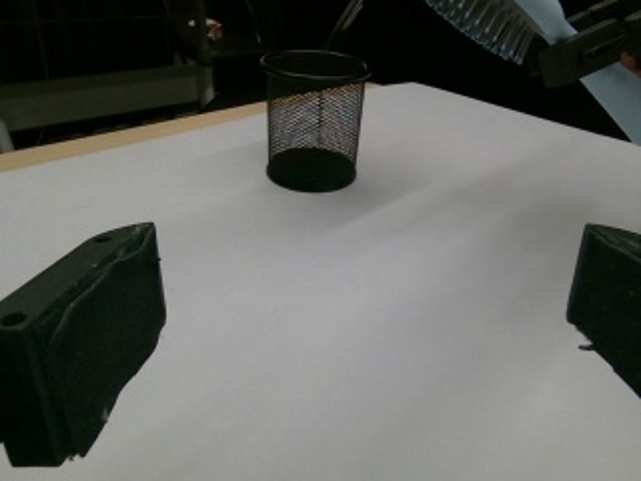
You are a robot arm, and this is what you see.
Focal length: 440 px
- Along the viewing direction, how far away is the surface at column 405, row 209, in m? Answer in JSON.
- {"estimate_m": 0.362}
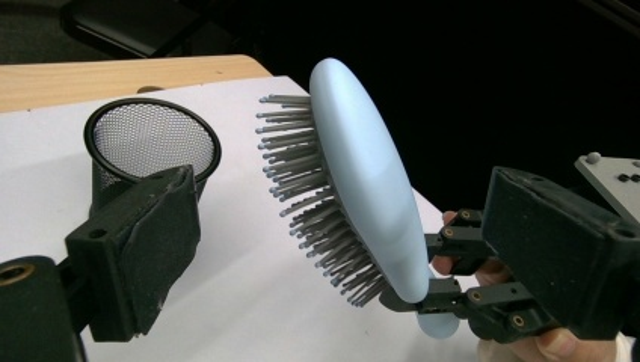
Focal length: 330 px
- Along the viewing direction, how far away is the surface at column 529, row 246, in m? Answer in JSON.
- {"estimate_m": 0.083}
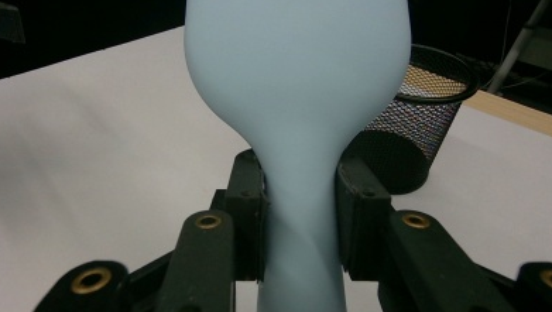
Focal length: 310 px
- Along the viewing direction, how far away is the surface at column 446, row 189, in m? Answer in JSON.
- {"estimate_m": 0.269}
